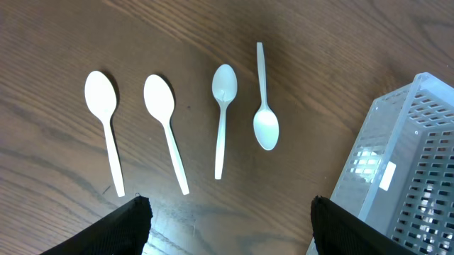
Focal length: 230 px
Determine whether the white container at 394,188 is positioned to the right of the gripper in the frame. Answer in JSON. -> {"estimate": true}
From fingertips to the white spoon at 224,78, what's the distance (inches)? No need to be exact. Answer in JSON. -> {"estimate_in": 11}
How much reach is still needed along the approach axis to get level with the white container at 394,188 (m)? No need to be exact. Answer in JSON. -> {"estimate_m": 0.21}
